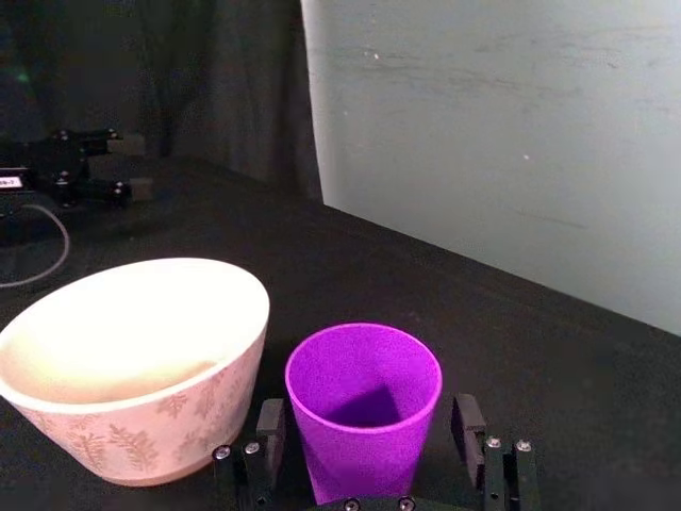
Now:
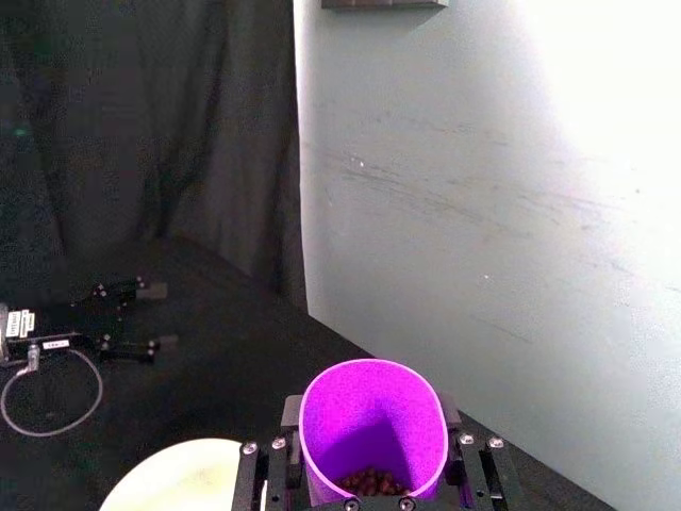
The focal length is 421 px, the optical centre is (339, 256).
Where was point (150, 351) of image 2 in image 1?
[117, 191]
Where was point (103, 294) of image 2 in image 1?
[65, 138]
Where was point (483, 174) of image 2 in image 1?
[517, 28]
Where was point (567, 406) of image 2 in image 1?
[634, 298]
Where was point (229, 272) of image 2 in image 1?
[234, 177]
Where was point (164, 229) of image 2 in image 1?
[168, 150]
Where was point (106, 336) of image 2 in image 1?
[64, 173]
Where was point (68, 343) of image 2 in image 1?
[19, 181]
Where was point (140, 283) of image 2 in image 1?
[112, 134]
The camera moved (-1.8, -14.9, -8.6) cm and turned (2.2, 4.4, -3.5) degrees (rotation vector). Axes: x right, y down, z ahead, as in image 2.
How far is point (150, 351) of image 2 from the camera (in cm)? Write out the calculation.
Same point in image 1: (117, 191)
Lens distortion: small
Corrected for the turn = (117, 191) rotated by (-2.2, -4.4, 3.5) degrees = (80, 190)
Shift in y = 190 − 351 = -161 px
Pixels from centre = 190 − 256 = -66 px
Depth = (focal length × move down − pixels from centre × move ahead) / shift = (421 × (-14.9) − (-66) × (-8.6)) / (-161) = (-6272.9 − 567.6) / (-161) = -6840.5 / (-161) = 42.5 cm
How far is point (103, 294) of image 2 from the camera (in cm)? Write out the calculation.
Same point in image 1: (65, 138)
Lens distortion: small
Corrected for the turn = (65, 138) rotated by (-2.2, -4.4, 3.5) degrees = (28, 131)
Shift in y = 131 − 294 = -163 px
Pixels from centre = 131 − 256 = -125 px
Depth = (focal length × move down − pixels from centre × move ahead) / shift = (421 × (-14.9) − (-125) × (-8.6)) / (-163) = (-6272.9 − 1075) / (-163) = -7347.9 / (-163) = 45.1 cm
